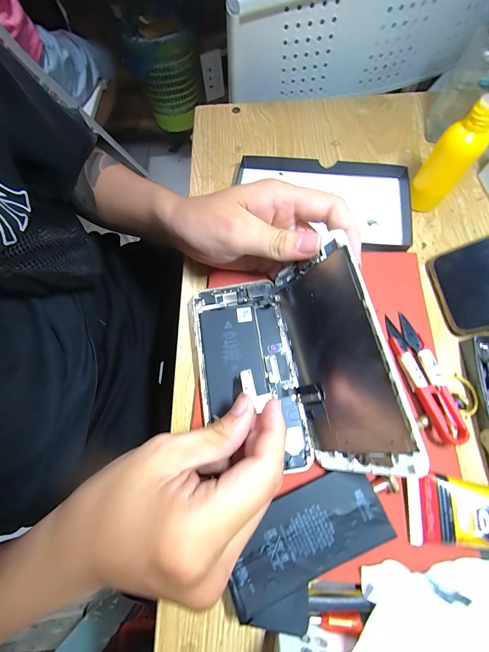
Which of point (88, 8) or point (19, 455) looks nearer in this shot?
point (19, 455)

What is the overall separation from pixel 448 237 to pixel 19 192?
1.338ft

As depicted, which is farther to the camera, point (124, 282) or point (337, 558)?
point (124, 282)

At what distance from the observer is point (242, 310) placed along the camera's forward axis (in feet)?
0.733

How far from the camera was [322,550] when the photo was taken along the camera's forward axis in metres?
0.160

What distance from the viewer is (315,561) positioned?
0.159 m

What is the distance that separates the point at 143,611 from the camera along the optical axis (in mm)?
549

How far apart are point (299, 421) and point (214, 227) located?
15.5 cm

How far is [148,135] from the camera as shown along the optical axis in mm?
1419

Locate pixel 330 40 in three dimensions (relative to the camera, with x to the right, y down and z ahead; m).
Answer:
(0.106, -0.354, 0.314)

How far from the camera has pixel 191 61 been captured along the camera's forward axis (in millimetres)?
1040

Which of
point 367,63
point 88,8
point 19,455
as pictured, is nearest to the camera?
point 19,455

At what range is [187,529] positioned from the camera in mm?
105

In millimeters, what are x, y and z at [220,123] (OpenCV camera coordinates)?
(-32, -270, 337)

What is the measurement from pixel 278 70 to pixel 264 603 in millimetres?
568

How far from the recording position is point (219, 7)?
942mm

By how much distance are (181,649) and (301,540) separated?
0.104 m

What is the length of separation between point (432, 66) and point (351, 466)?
572 millimetres

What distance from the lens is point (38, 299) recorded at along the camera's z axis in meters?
0.276

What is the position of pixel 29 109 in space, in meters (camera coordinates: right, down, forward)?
(-0.191, -0.192, 0.224)

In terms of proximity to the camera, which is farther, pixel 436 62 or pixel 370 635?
pixel 436 62

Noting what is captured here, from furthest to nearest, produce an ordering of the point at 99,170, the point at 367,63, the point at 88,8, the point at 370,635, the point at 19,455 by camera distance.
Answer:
the point at 88,8, the point at 367,63, the point at 99,170, the point at 19,455, the point at 370,635

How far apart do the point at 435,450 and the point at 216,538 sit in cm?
17.1
